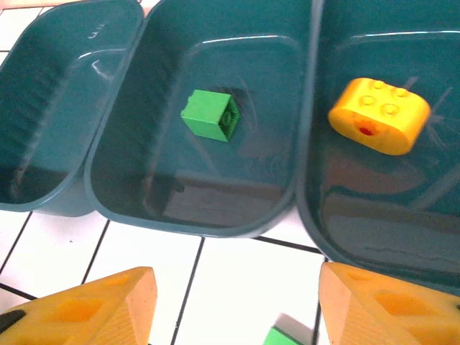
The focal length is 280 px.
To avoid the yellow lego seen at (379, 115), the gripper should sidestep left.
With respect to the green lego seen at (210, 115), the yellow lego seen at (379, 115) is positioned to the right in the frame.
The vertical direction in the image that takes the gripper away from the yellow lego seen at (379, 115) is down.
